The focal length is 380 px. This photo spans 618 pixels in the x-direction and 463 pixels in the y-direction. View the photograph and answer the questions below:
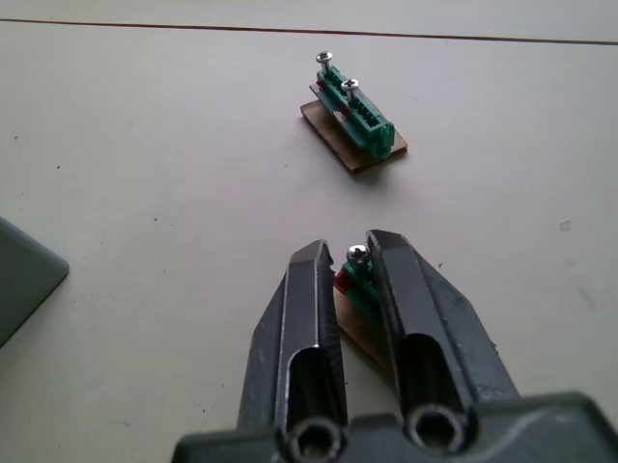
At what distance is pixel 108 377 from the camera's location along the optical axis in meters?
0.106

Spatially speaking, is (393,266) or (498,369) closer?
(498,369)

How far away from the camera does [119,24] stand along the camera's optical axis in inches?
7.73

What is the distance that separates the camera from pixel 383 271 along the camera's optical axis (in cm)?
8.2

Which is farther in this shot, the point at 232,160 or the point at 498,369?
the point at 232,160

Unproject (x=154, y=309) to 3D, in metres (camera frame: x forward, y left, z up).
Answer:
(0.116, 0.048, -0.025)

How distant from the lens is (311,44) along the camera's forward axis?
182 millimetres

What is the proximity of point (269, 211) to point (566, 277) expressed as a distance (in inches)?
3.84

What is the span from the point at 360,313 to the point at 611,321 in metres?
0.073

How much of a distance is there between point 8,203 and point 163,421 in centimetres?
10.2

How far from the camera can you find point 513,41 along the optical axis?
0.178 metres

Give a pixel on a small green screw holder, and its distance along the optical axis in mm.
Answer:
(363,291), 96 mm

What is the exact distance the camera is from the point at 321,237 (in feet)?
0.415

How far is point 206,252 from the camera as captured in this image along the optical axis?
0.125 meters

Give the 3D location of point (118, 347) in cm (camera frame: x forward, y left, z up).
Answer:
(11.1, 5.6, -3.5)

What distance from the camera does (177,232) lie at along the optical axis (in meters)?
0.130

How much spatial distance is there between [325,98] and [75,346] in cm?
12.0

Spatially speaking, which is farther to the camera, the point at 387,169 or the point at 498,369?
the point at 387,169
